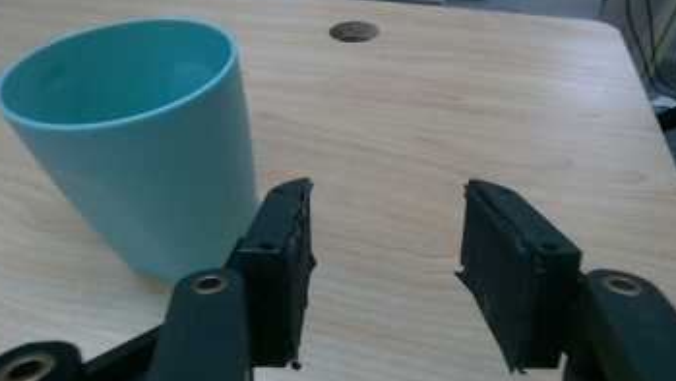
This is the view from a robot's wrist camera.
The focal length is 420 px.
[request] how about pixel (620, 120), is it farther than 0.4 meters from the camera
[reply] Nope
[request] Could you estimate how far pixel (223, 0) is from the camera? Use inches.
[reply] 18.7 inches
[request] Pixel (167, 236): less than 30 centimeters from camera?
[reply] Yep
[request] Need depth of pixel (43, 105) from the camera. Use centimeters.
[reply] 17.4 centimeters
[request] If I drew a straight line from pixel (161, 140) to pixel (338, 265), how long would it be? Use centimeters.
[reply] 10.5 centimeters
